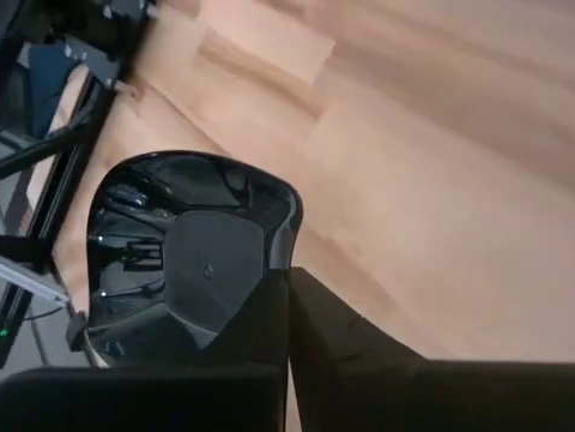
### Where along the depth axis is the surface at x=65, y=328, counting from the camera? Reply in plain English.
The camera is separated from the surface at x=65, y=328 by 54.6 cm.

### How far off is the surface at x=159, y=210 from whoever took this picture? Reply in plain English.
In camera coordinates, the surface at x=159, y=210 has a depth of 12.3 cm.

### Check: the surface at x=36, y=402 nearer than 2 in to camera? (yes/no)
Yes.

